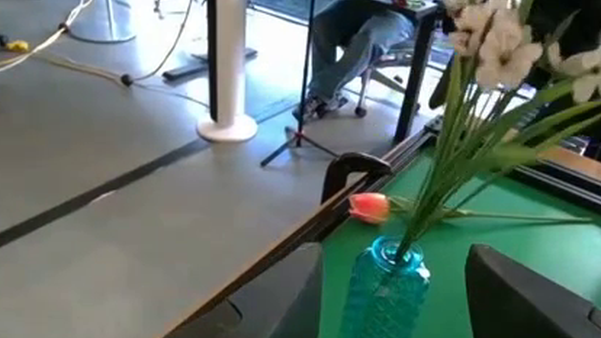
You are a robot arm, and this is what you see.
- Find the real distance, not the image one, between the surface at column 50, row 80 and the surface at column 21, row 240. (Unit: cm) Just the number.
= 129
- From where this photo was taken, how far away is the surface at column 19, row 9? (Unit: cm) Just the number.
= 349
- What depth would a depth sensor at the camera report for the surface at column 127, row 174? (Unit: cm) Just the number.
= 203
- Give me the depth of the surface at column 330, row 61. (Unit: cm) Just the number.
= 258
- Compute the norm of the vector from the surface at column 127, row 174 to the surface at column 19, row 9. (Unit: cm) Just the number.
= 220
